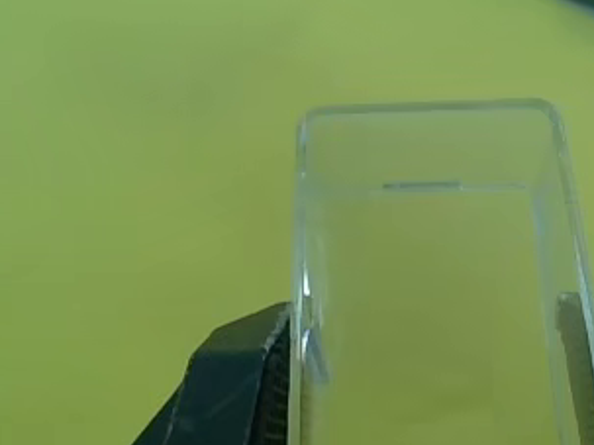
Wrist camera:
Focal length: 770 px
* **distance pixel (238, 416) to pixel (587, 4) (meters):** 0.270
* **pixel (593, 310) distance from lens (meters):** 0.087
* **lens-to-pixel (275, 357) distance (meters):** 0.080
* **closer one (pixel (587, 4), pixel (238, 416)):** pixel (238, 416)
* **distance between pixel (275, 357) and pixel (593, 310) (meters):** 0.037
